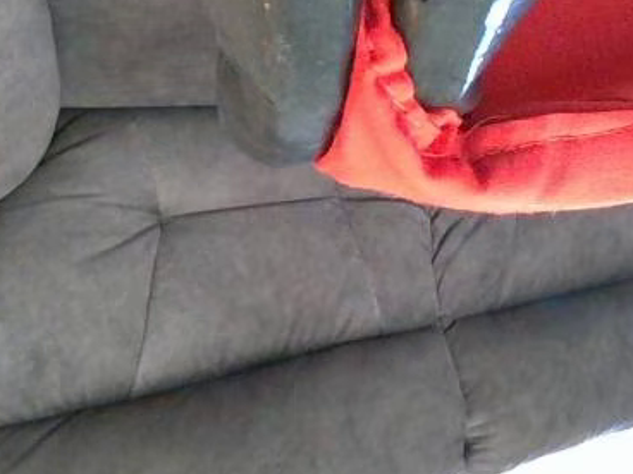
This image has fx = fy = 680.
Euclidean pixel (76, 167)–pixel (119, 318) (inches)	7
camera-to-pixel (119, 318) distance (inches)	30
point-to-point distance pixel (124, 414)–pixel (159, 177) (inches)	10
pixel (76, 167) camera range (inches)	29
